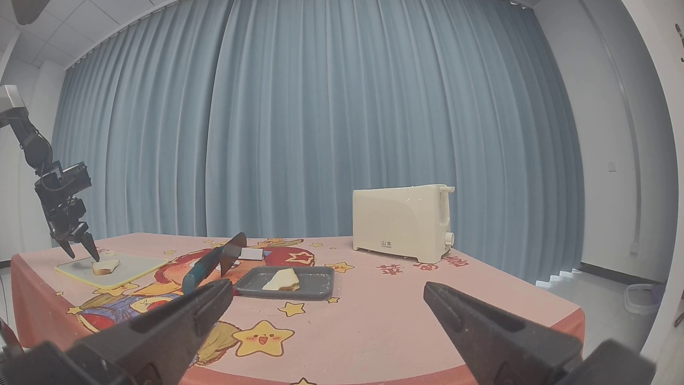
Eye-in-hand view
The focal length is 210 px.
- Range to the shallow grey rectangular tray? (in m)
- Around 0.334m
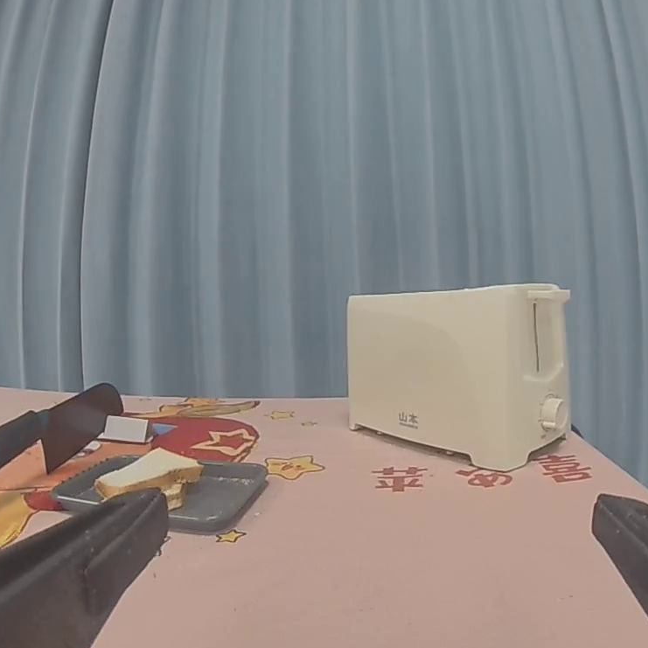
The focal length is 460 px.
- Range to the cream toaster? (in m)
- Around 0.395m
